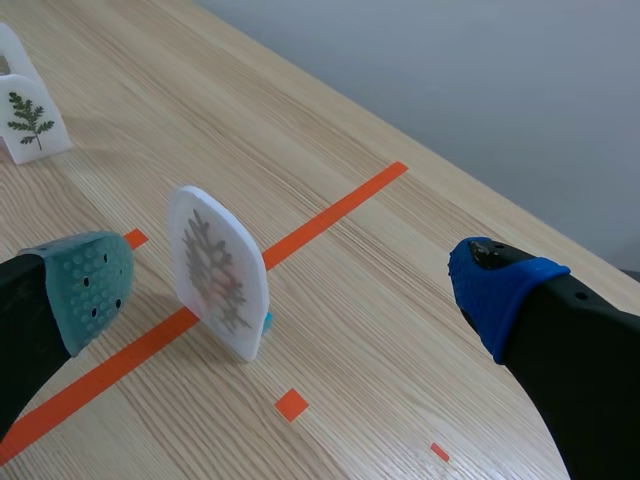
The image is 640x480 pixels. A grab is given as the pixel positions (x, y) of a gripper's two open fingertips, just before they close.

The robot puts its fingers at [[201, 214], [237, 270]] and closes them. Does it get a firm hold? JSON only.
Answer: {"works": false, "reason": "finger_hits_object"}

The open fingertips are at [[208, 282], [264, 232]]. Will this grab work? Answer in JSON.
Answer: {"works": true}

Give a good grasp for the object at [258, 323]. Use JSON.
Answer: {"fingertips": [[167, 252], [222, 202]]}

